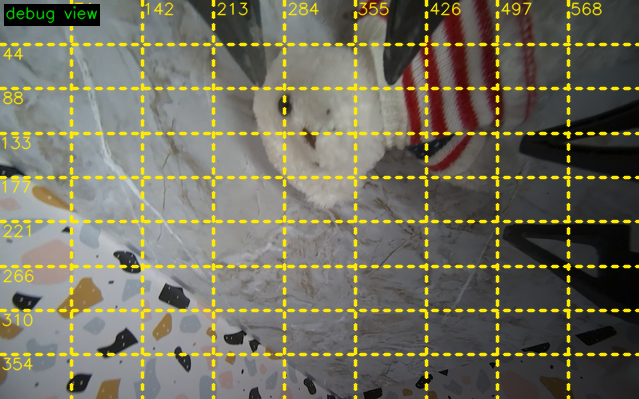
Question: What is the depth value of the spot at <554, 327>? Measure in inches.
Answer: Looks like 15.7 inches.

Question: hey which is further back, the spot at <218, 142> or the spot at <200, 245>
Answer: The spot at <200, 245>.

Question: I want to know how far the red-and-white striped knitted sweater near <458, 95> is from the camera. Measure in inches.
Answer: 5.8 inches from the camera.

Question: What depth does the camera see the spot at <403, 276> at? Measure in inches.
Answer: It's about 14.3 inches away.

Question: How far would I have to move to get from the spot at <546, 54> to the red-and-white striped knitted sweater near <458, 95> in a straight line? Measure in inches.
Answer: I'd say 2.3 inches.

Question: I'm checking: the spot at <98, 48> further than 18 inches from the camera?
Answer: No

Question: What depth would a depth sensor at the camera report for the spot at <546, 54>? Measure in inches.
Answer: It's roughly 5.6 inches from the lens.

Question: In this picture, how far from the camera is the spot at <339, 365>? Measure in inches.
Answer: I'd say 20.2 inches.

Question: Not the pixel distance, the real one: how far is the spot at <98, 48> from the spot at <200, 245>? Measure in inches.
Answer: That's roughly 9.9 inches.

